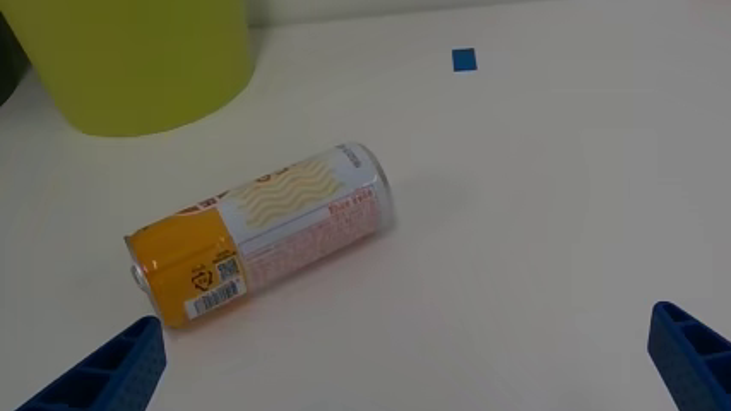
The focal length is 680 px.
What would a ruler say the can at (x=262, y=232) is, lengthwise (cm)? Leave out the unit.
=> 13.1
How wide is the can at (x=262, y=232), for grasping purposes (cm)? Leave out the unit.
=> 5.2
How far does the camera sit from the can at (x=262, y=232) (cm)? Leave out the unit.
=> 33.4
